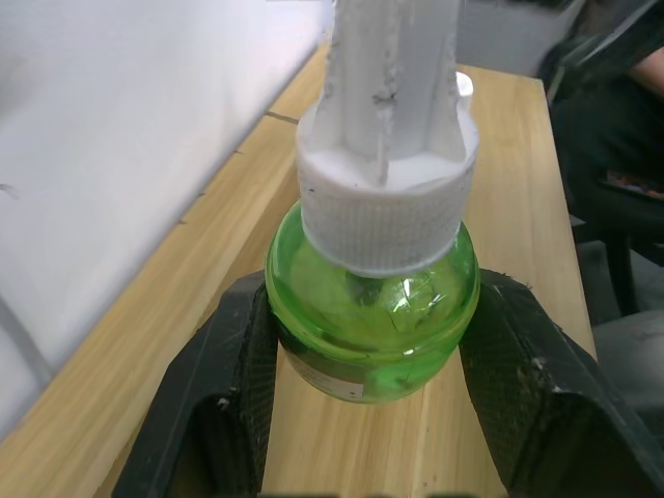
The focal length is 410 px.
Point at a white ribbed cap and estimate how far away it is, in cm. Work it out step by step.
Pixel: (365, 156)
Endpoints: (297, 139), (477, 139)
Apparent span = 477 - 297 = 180 px
True span ≈ 2.6 cm
Distance = focal length * true span / apparent span = 410 * 2.6 / 180 = 5.9 cm
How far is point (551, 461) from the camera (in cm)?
6.1
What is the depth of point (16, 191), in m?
0.206
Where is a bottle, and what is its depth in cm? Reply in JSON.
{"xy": [371, 272], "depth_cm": 6.2}
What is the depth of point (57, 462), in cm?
18.8
